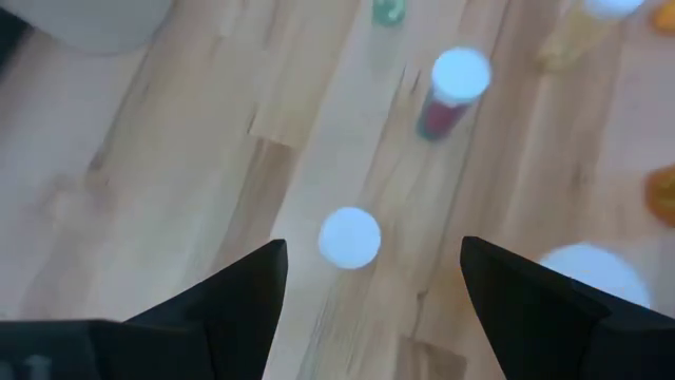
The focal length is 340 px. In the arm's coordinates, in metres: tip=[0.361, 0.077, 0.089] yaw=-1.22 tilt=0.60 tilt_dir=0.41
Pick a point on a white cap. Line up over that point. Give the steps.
White cap: pixel (350, 228)
Going straight down, the gripper lands at: (368, 259)
Offset right in the image ≈ -0.007 m
Offset up in the image ≈ 0.012 m
Image right, in the arm's axes = (cos(yaw), sin(yaw)) = (cos(-1.22), sin(-1.22)) = (0.344, -0.939)
Image up, in the arm's axes = (-sin(yaw), cos(yaw)) = (0.939, 0.344)
Move = offset right × image right + offset up × image up = -0.007 × (0.344, -0.939) + 0.012 × (0.939, 0.344) = (0.009, 0.011) m
Target = tip + move = (0.361, 0.077) + (0.009, 0.011) = (0.370, 0.088) m
Distance to move = √(0.009² + 0.011²) = 0.014 m
Lined up to begin with (within 0.02 m)? 0.014 < 0.02, so yes
